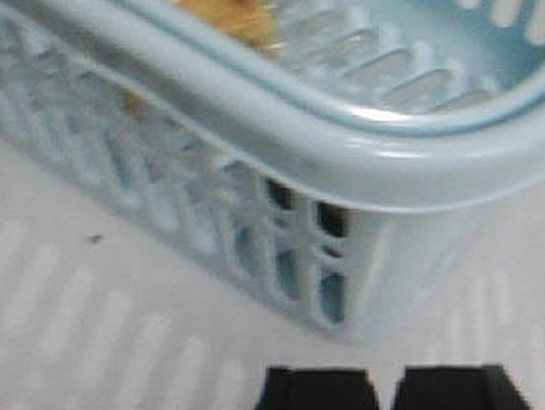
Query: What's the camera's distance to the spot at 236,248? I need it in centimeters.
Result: 36.1 centimeters
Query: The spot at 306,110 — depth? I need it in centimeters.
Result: 21.3 centimeters
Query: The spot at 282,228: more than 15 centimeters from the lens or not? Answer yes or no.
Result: yes
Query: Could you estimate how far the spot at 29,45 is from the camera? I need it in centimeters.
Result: 31.7 centimeters
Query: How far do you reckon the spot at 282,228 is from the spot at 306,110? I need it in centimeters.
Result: 10.1 centimeters
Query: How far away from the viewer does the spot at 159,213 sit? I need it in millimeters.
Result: 379 millimeters
